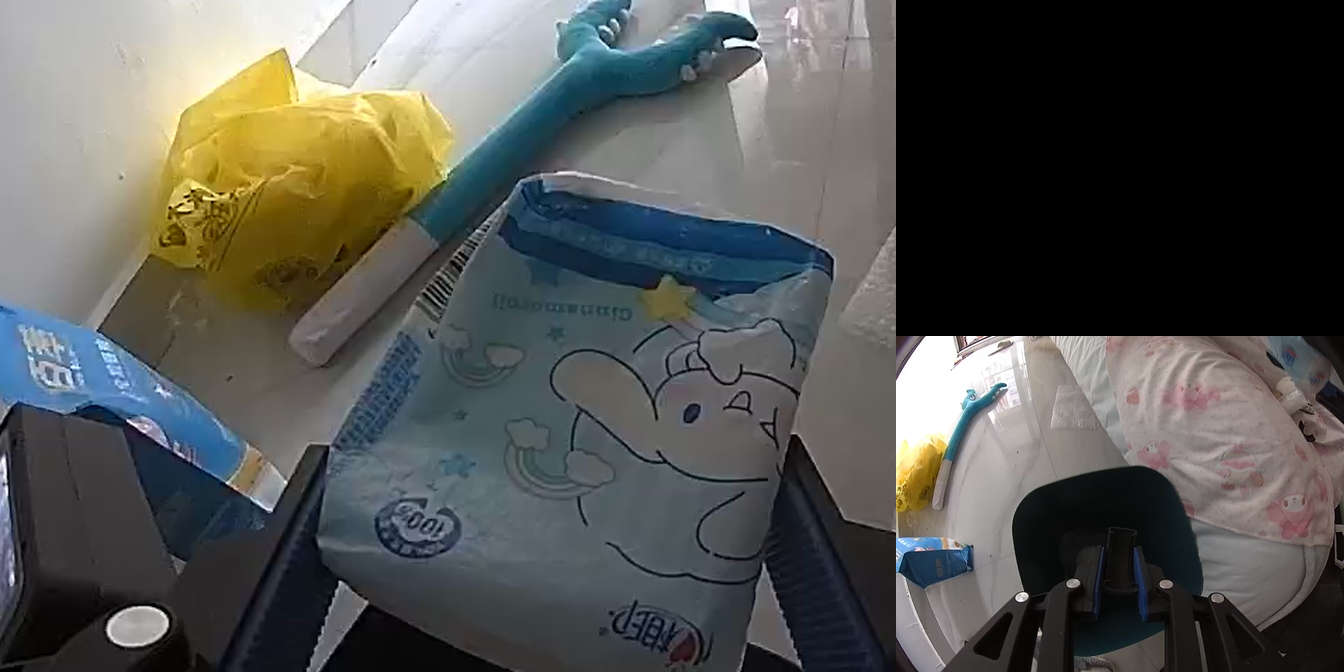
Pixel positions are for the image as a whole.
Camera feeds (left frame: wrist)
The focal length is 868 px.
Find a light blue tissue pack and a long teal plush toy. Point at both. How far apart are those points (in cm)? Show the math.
Light blue tissue pack: pixel (595, 408), depth ~ 11.4 cm
Long teal plush toy: pixel (556, 112), depth ~ 98.8 cm
Offset in the image plane ~ 16.0 cm
Depth offset = 98.8 - 11.4 = 87.4 cm
Straight-line distance = sqrt(offset in the image plane**2 + depth offset**2) = sqrt(16.0**2 + 87.4**2) = 88.9 cm
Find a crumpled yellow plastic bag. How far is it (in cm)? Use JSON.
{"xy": [285, 197], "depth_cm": 85.2}
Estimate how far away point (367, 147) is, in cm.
88.8
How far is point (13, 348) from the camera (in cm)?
53.6
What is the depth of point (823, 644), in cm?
8.7
